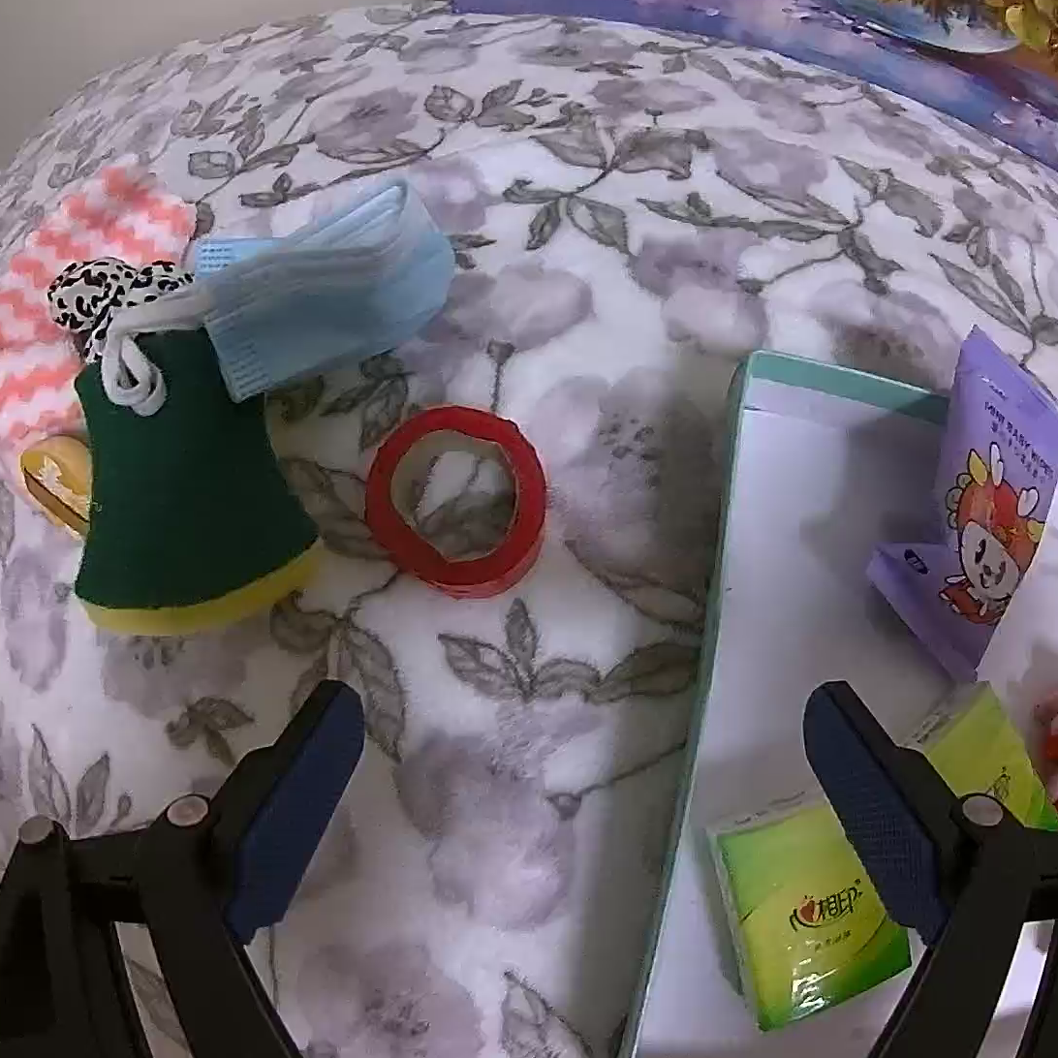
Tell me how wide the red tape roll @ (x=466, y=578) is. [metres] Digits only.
0.053
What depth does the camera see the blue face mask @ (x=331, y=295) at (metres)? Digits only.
0.149
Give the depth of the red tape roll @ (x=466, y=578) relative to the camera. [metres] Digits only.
0.161
